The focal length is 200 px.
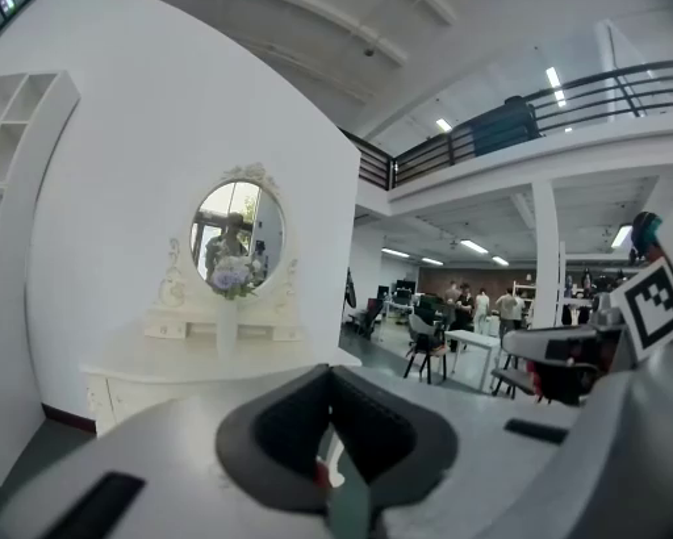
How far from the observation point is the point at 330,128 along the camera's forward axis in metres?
1.15

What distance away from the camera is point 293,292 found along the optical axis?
40.48 inches

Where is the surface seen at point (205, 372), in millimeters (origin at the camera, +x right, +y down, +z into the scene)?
(-392, 313, 494)

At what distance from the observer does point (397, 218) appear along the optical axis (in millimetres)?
3520

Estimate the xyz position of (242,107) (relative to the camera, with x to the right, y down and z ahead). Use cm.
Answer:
(-50.1, -87.3, 82.1)

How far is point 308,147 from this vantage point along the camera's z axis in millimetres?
1055

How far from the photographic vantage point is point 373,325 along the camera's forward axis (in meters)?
4.30

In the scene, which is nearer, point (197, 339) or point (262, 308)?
point (197, 339)

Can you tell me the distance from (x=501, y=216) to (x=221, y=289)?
169.22 inches

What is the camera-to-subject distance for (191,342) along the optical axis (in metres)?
0.67

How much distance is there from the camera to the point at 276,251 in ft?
3.22

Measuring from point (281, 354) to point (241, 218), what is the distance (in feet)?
2.12

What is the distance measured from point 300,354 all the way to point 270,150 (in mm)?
1015

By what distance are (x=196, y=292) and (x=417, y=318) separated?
234.1 cm

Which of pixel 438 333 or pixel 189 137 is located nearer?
pixel 189 137

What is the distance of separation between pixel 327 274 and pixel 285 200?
47.7cm

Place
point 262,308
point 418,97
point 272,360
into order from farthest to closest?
point 418,97
point 262,308
point 272,360

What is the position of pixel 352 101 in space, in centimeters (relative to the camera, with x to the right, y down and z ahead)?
(42.6, -418.9, 405.9)

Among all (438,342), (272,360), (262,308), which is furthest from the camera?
(438,342)

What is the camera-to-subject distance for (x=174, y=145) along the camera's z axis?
620mm

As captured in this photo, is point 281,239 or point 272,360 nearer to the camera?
point 272,360

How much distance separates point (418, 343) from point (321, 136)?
213.5 centimetres

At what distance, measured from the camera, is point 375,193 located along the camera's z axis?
10.582 feet
